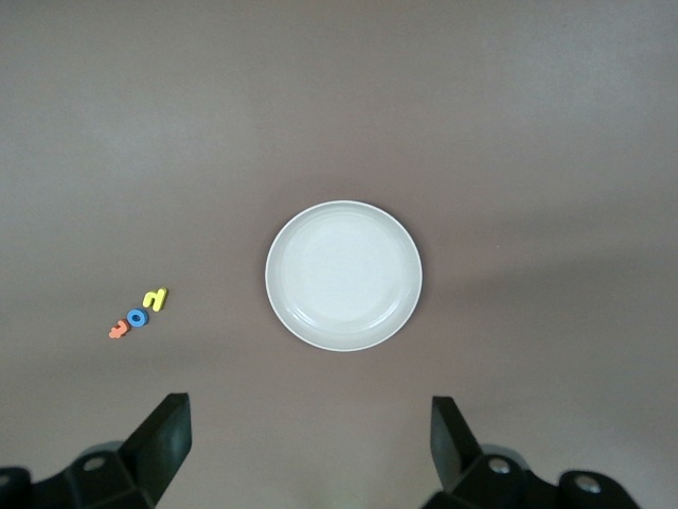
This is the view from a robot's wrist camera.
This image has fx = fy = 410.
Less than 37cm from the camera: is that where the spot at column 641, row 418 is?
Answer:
No
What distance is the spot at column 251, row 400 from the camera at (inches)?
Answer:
About 23in.
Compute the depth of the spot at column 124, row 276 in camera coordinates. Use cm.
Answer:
Roughly 55cm.
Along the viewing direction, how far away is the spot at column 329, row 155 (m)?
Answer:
Somewhere near 0.51m.
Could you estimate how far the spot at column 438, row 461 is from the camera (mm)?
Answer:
Depth: 139mm.
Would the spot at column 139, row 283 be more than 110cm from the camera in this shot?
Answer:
No
